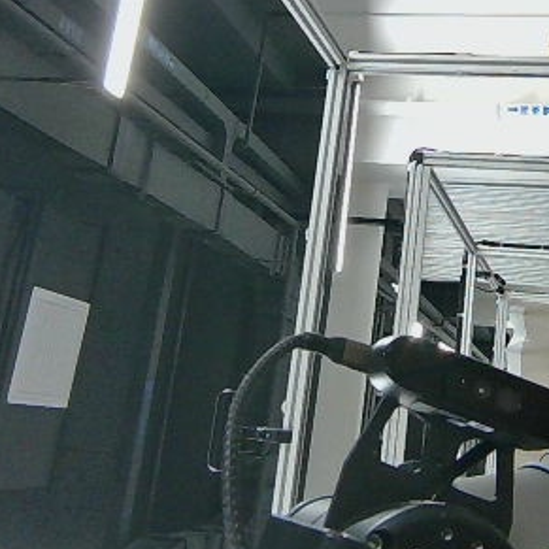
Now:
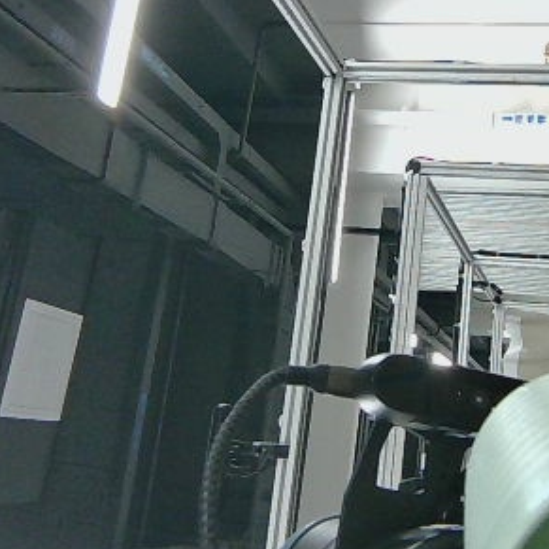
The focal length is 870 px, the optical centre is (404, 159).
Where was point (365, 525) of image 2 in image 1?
[362, 490]
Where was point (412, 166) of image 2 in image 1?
[415, 157]
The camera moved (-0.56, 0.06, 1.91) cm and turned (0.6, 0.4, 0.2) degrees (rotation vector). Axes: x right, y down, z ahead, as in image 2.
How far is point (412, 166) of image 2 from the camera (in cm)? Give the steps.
Match in image 1: (415, 157)
Lens distortion: small
With the camera's turn undone = (415, 157) rotated by (-0.6, -0.4, -0.2) degrees = (409, 166)
Disparity in x = 409 - 412 = -3 px, too small to triangulate
Depth: about 214.9 cm
